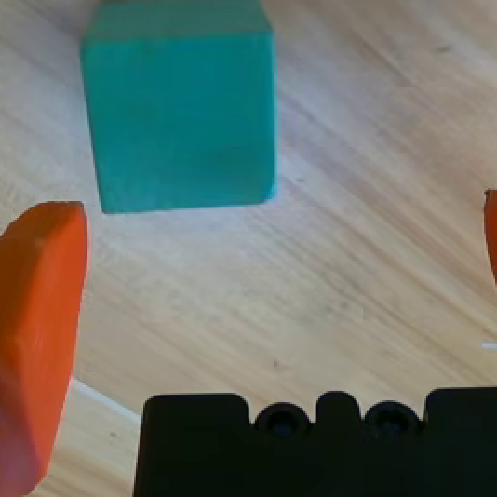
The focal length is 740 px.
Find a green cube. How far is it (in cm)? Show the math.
Position in the image: (175, 69)
Opposite edges: (89, 109), (273, 97)
Apparent size = sqrt((273 - 89)^2 + (109 - 97)^2) = 184 px
Actual size ≈ 3.9 cm
Depth = focal length * actual size / apparent size = 740 * 3.9 / 184 = 15.7 cm
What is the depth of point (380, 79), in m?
0.200
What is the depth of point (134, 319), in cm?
22.8
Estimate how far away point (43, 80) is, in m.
0.193
